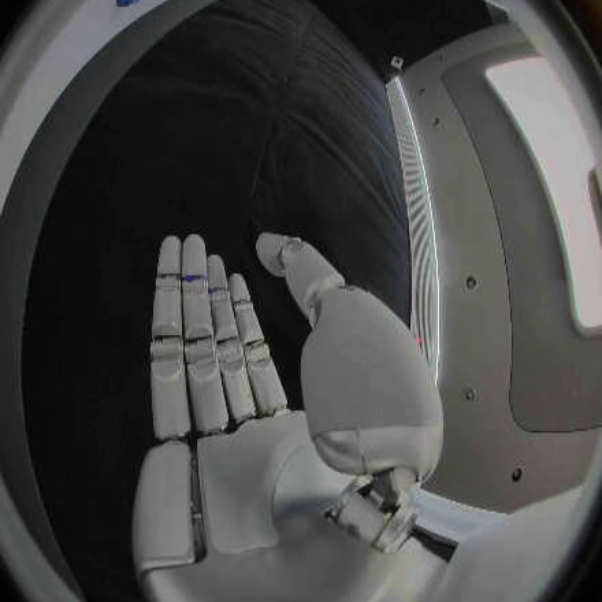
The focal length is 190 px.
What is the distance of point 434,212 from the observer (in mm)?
1269

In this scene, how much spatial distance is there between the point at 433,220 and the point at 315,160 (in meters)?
1.12

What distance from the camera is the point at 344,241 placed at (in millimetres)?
913

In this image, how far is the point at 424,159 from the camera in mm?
1327

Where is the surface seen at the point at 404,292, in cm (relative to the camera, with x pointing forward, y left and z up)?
(122.0, -74.9, 5.4)

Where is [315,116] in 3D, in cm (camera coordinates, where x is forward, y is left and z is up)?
(85.0, -9.2, 83.6)

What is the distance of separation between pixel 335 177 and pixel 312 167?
160mm

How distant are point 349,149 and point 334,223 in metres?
0.49

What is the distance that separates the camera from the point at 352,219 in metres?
0.96

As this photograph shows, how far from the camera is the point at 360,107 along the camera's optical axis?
116.2 cm

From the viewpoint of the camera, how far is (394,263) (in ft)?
4.00

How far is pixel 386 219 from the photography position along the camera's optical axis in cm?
119.6

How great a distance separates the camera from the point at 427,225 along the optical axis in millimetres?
1300

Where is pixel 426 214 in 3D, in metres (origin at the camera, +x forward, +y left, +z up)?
(1.312, -1.075, 0.597)

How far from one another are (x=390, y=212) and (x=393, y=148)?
2.267 ft

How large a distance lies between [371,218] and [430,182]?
0.86m

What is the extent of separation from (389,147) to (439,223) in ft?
2.38

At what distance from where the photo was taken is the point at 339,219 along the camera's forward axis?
905 mm
